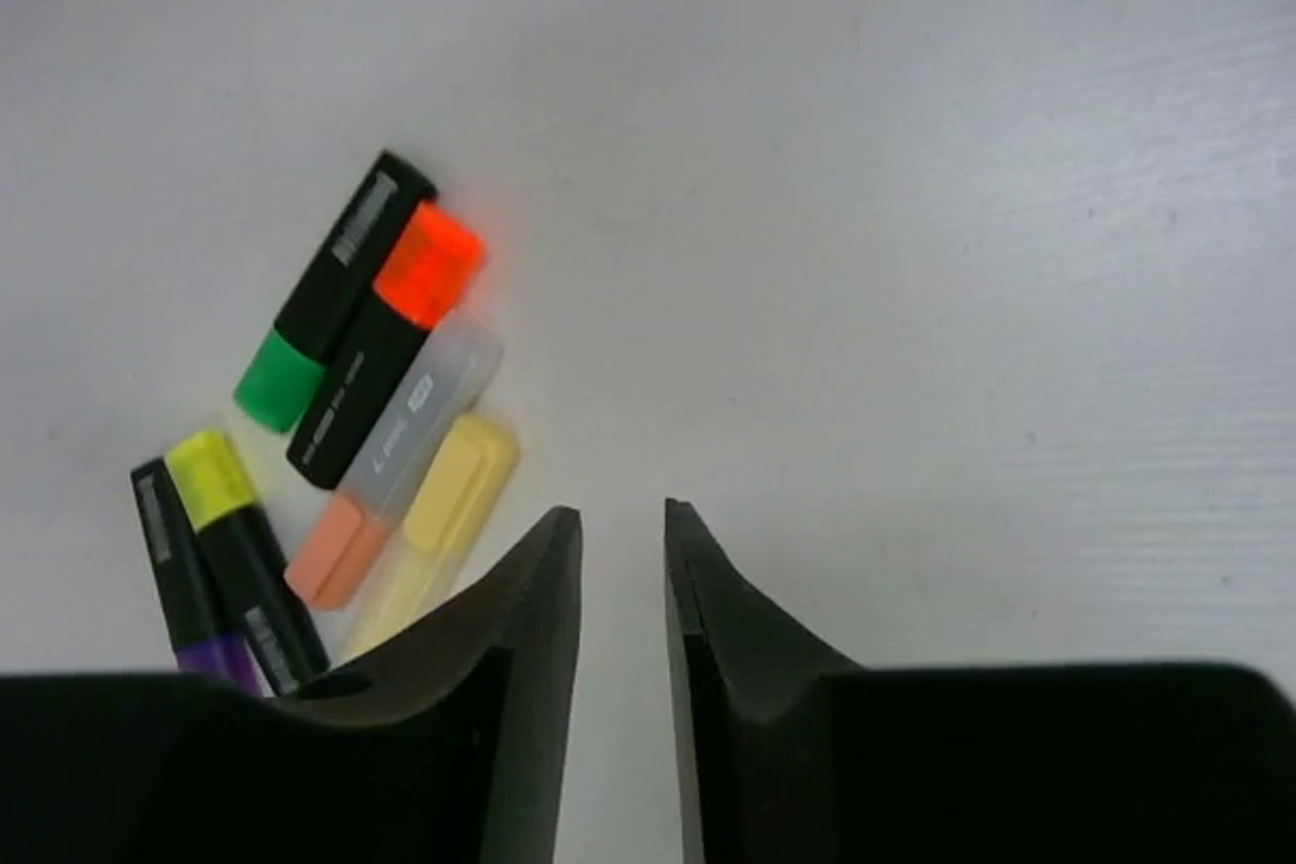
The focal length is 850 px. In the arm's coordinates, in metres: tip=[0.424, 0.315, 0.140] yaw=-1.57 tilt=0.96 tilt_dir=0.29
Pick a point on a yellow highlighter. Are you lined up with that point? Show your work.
Yellow highlighter: at (480, 454)
Where the gripper would land if lowered vertically: (770, 488)
Error right in the picture ≈ -0.087 m
Error up in the picture ≈ 0.011 m
Picture right, in the arm's axes = (cos(yaw), sin(yaw)) = (cos(-1.57), sin(-1.57)) = (0.001, -1.000)
Picture up, in the arm's axes = (-sin(yaw), cos(yaw)) = (1.000, 0.001)
Move = error right · picture right + error up · picture up = -0.087 · (0.001, -1.000) + 0.011 · (1.000, 0.001) = (0.011, 0.087) m
Target = tip + move = (0.424, 0.315) + (0.011, 0.087) = (0.435, 0.402) m
Distance to move = √(0.011² + 0.087²) = 0.088 m
Lined up (within 0.02 m)? 0.088 ≥ 0.02, so no
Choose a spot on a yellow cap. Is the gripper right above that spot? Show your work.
Yellow cap: at (204, 460)
Where the gripper would land if lowered vertically: (770, 488)
Error right in the picture ≈ -0.204 m
Error up in the picture ≈ 0.009 m
Picture right, in the arm's axes = (cos(yaw), sin(yaw)) = (cos(-1.57), sin(-1.57)) = (0.001, -1.000)
Picture up, in the arm's axes = (-sin(yaw), cos(yaw)) = (1.000, 0.001)
Move = error right · picture right + error up · picture up = -0.204 · (0.001, -1.000) + 0.009 · (1.000, 0.001) = (0.009, 0.204) m
Target = tip + move = (0.424, 0.315) + (0.009, 0.204) = (0.433, 0.519) m
Distance to move = √(0.009² + 0.204²) = 0.204 m
Lined up (within 0.02 m)? 0.204 ≥ 0.02, so no
